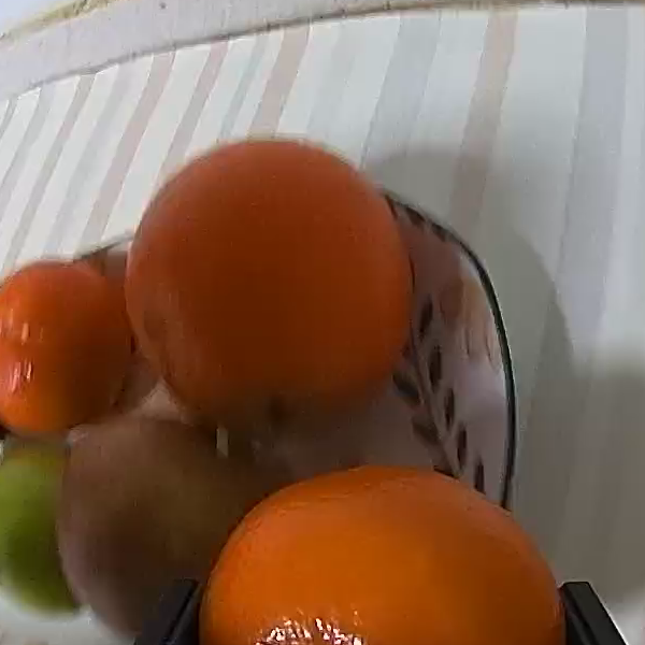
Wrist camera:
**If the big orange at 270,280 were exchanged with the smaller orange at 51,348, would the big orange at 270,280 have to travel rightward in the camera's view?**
no

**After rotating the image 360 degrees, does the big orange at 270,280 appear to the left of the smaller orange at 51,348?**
no

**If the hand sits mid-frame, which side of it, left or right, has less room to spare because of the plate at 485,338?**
right

